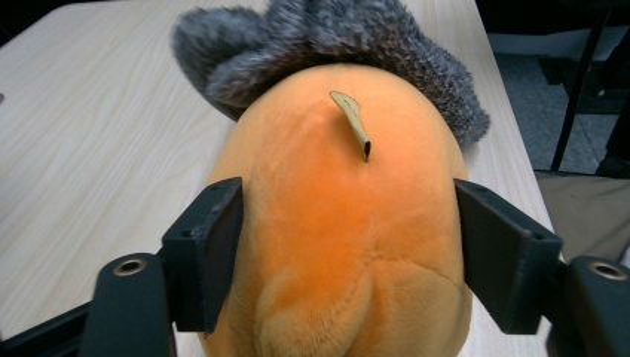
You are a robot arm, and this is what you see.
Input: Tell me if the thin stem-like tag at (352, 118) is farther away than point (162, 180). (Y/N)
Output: N
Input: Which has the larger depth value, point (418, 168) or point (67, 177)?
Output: Point (67, 177) lies farther out.
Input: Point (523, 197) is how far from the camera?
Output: Estimated at 19.6 cm.
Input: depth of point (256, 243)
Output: That's 8.4 cm.
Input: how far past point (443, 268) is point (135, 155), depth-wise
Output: Roughly 18.3 cm farther from the camera.
